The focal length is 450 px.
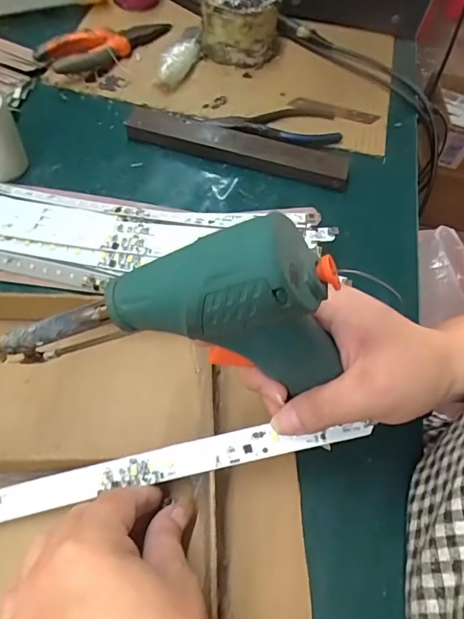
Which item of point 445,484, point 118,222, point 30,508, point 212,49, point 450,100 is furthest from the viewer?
point 450,100

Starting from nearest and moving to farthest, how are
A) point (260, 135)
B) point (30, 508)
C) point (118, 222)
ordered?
point (30, 508) → point (118, 222) → point (260, 135)

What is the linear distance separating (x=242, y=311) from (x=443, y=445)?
15.4 centimetres

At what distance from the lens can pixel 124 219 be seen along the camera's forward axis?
13.79 inches

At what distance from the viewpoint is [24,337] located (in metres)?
0.240

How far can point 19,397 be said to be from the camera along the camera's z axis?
299mm

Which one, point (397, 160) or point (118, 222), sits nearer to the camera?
point (118, 222)

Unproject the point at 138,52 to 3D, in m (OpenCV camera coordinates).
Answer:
(-0.105, -0.290, 0.510)

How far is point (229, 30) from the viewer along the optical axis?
474mm

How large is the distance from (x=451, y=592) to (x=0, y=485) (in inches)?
9.22

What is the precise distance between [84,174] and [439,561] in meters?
0.392

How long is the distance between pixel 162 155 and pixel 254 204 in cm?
10.7

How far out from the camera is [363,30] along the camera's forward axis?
56.1 cm

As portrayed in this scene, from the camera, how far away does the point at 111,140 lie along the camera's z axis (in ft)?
1.456

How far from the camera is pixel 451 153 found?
3.904 ft

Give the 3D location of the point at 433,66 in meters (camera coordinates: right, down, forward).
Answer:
(0.871, -1.051, 1.954)

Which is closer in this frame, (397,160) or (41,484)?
(41,484)

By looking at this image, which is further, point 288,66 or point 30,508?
point 288,66

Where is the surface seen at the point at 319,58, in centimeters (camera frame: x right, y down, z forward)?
(10.1, -29.0, 52.1)

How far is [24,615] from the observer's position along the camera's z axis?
0.173m

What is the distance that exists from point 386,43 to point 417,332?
1.580 ft

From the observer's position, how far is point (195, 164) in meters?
0.437

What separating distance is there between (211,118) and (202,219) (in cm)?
17.0
